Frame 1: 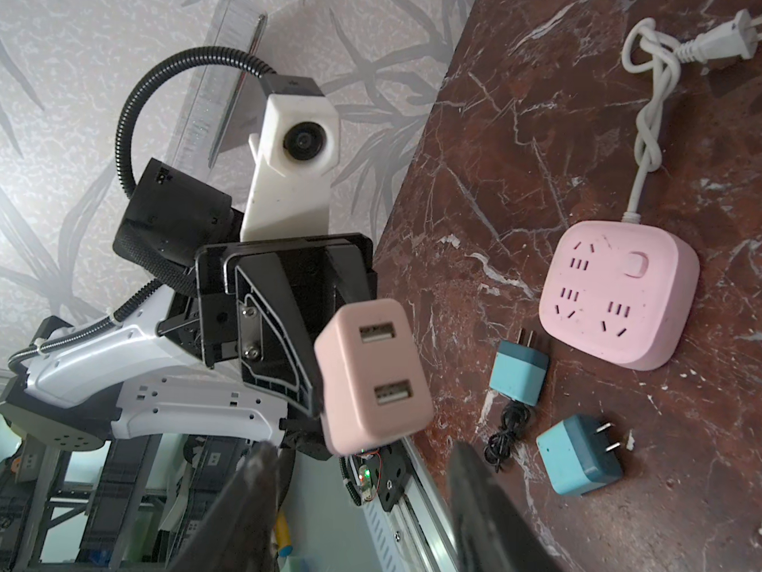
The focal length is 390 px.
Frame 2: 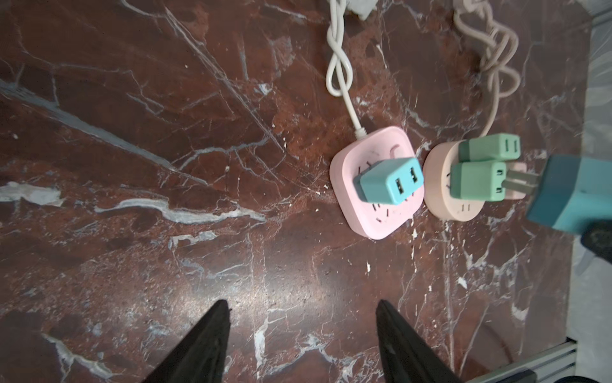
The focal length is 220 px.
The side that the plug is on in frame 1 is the right.
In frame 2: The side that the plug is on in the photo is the right.
